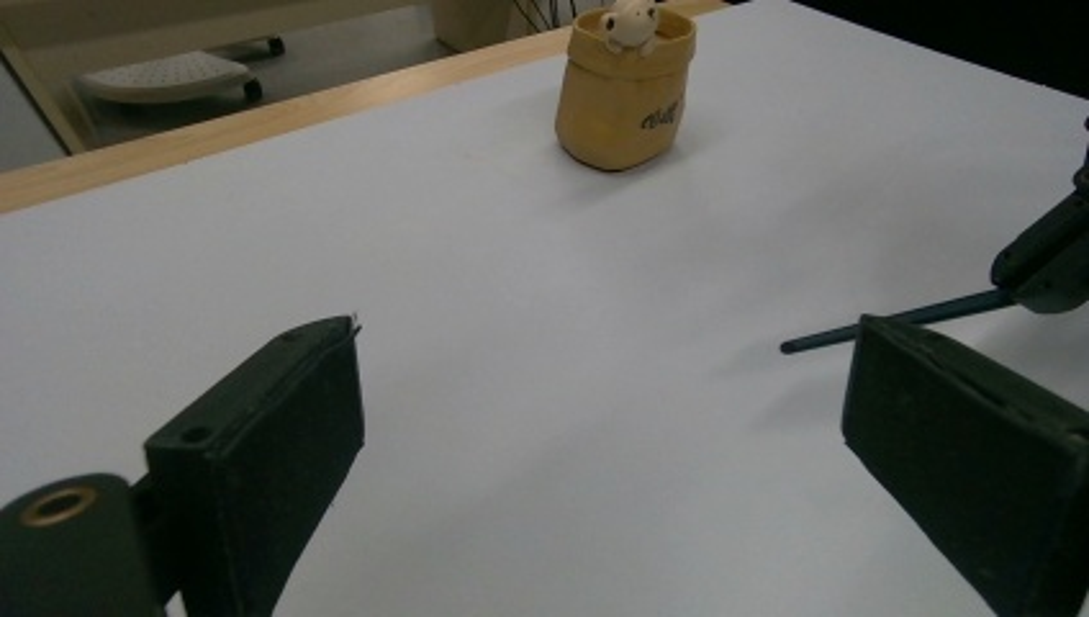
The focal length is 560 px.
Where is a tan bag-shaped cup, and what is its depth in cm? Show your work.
Pixel: (622, 96)
Edges: (565, 77), (682, 97)
Size in pixels = sqrt((682 - 565)^2 + (97 - 77)^2) = 119 px
Physical size: about 7.2 cm
Depth = focal length * physical size / size in pixels = 560 * 7.2 / 119 = 33.9 cm
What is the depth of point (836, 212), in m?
0.330
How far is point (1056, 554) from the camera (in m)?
0.060
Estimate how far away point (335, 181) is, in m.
0.345
